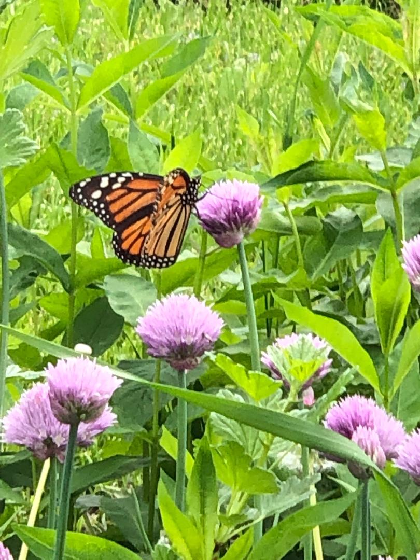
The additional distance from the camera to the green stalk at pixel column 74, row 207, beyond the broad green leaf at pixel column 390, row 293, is 16.3 cm.
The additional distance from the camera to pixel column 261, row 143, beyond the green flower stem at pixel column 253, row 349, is 22.5 cm.
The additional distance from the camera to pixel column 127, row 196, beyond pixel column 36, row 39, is 15.5 cm.
